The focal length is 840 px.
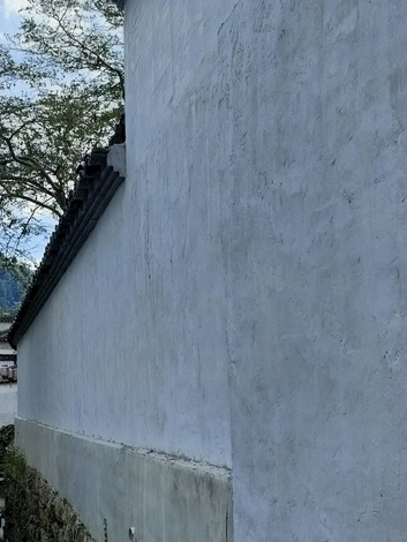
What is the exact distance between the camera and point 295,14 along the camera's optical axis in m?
2.51

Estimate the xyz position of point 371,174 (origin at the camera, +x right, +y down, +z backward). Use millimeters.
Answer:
(400, -225, -2026)

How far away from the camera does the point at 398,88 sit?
1933 millimetres

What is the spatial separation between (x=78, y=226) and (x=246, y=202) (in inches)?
188

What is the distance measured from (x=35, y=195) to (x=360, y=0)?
15033mm

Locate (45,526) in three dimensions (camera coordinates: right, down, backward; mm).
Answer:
(-1876, 3016, -9655)

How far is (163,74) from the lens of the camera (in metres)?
4.73

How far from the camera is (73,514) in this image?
7.46 m

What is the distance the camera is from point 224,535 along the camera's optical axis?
2971mm

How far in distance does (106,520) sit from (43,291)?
6.56m

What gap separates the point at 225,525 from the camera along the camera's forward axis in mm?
2961

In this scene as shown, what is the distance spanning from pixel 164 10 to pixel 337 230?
290 centimetres

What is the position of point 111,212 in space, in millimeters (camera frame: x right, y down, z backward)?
(-669, -411, -6220)

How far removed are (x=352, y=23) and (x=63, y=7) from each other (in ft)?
48.9

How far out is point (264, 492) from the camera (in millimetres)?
2588

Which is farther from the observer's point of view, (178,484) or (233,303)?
(178,484)

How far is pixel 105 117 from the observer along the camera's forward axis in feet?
51.4

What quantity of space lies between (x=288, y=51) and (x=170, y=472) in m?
2.05

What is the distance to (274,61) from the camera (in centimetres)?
264
